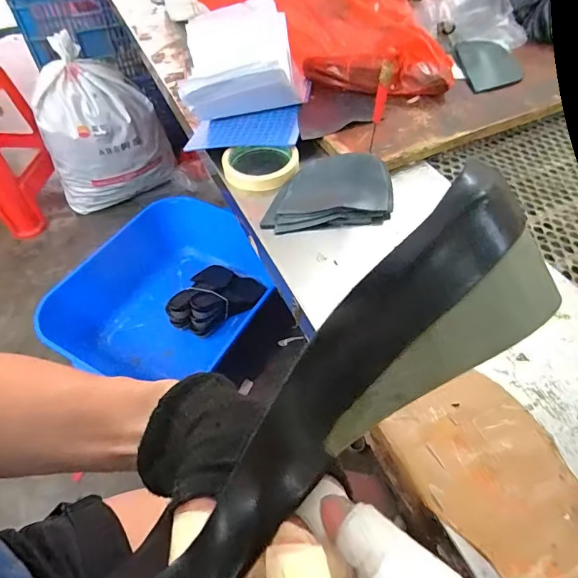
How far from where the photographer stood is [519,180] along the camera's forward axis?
52.0 cm

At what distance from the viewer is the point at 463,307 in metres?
0.115

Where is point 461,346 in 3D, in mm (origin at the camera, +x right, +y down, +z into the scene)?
(49, 16, 118)

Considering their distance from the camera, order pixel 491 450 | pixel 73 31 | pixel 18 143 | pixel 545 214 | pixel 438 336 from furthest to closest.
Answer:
pixel 18 143
pixel 73 31
pixel 545 214
pixel 491 450
pixel 438 336

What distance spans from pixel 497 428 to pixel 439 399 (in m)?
0.043

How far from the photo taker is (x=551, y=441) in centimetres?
29.7

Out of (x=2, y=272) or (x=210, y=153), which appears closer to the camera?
(x=210, y=153)

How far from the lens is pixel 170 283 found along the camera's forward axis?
4.466ft

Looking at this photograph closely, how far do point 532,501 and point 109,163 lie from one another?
1.450 meters

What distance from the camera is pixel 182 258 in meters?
1.371

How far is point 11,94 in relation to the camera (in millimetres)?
1365

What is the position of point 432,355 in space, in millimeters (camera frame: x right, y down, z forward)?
(42, 19, 120)

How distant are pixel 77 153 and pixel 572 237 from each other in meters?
1.396

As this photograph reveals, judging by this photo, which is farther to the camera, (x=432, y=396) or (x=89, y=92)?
(x=89, y=92)

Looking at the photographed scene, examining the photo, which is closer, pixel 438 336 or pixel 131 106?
pixel 438 336

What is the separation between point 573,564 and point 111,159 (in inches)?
58.22

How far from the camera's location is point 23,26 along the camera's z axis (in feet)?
4.481

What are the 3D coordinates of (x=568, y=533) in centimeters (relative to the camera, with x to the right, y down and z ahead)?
(17.6, 15.4, 26.1)

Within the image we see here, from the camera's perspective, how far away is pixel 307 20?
532 millimetres

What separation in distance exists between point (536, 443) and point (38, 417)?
1.079 feet

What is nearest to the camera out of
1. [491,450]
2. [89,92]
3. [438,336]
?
[438,336]

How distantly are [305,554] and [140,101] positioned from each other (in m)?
1.507

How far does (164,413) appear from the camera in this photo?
22.8 cm
